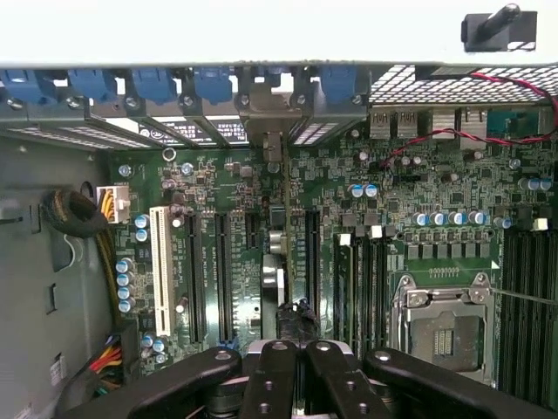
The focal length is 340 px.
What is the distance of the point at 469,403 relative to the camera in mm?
79

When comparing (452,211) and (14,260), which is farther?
(452,211)

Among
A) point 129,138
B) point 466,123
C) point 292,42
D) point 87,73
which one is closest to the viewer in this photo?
point 292,42

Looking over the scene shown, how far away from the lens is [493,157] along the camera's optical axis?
0.24 metres

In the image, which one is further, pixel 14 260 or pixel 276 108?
pixel 14 260

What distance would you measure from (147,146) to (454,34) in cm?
18.1

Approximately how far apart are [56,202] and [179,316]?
112mm

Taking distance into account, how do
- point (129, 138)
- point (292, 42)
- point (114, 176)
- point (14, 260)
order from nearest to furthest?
1. point (292, 42)
2. point (14, 260)
3. point (129, 138)
4. point (114, 176)

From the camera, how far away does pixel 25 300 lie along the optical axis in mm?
159

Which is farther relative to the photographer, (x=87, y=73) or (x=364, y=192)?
(x=364, y=192)

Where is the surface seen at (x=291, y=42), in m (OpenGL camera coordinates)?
(0.003, 0.042, -0.083)

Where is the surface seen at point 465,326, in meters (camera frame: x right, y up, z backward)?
(0.136, -0.083, -0.248)

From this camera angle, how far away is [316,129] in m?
0.16

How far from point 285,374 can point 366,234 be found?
0.16m

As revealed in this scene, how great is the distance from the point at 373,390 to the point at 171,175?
19.2 centimetres

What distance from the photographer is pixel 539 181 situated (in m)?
0.24

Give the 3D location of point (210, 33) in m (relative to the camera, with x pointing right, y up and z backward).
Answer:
(-0.016, 0.043, -0.082)

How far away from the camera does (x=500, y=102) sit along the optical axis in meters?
0.20

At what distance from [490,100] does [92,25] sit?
205 millimetres

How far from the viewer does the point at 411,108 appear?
206 millimetres

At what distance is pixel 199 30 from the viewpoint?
0.08 m

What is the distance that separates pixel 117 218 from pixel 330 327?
0.526 feet

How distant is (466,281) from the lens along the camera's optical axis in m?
0.25
